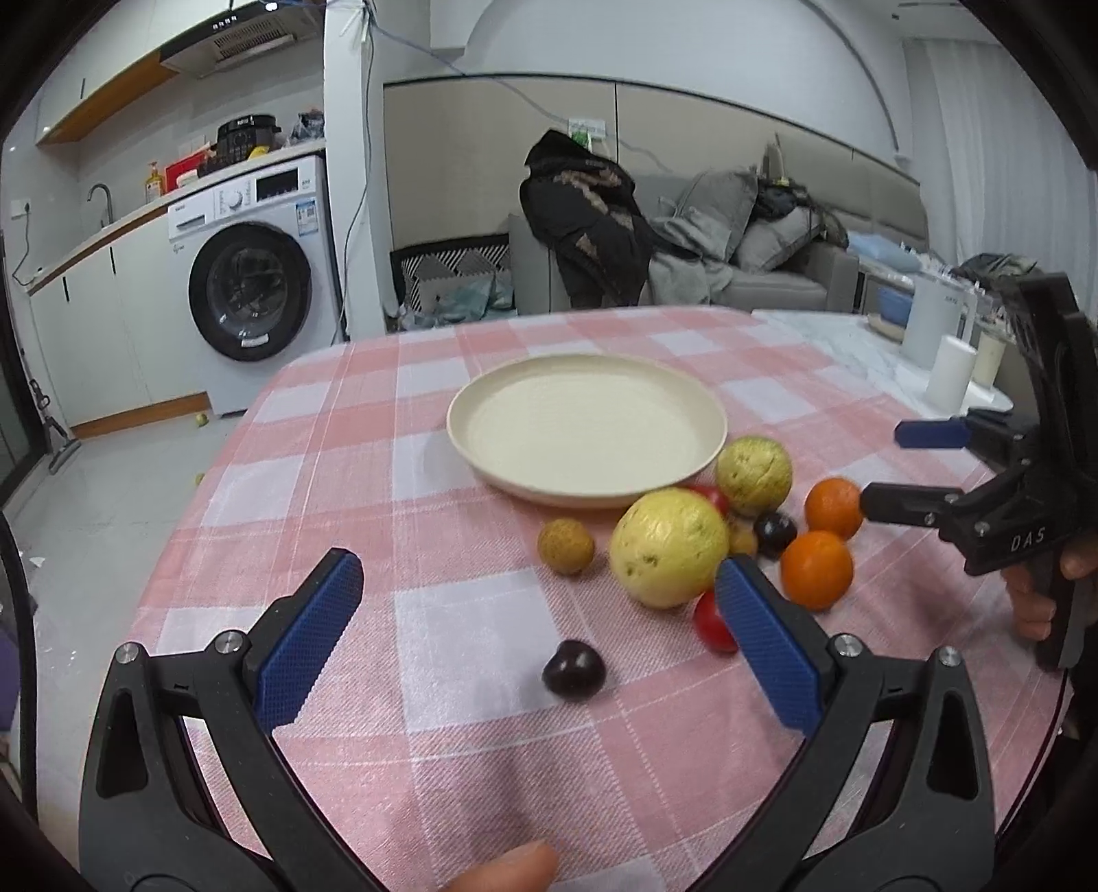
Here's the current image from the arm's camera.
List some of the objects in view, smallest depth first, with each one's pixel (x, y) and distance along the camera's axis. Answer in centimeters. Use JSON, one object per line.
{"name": "dark purple round fruit", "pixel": [576, 672], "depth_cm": 13.6}
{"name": "red cherry tomato", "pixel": [709, 625], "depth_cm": 14.9}
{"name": "large yellow round fruit", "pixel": [669, 547], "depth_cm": 15.6}
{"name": "orange round fruit", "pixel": [817, 569], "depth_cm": 15.6}
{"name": "small brown longan", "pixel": [743, 540], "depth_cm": 18.5}
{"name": "orange round fruit", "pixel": [832, 505], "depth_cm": 19.0}
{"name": "small brown longan", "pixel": [565, 546], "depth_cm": 19.1}
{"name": "dark purple round fruit", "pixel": [775, 532], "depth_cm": 19.1}
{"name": "green-yellow round fruit", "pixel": [755, 474], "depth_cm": 20.4}
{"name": "beige round plate", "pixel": [576, 431], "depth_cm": 31.0}
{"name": "black jacket", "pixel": [580, 204], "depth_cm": 102.4}
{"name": "white washing machine", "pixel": [254, 252], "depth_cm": 116.5}
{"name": "gray pillow", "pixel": [729, 197], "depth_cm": 132.0}
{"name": "gray sofa", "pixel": [821, 276], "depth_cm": 137.0}
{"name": "gray pillow", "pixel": [765, 245], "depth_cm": 138.4}

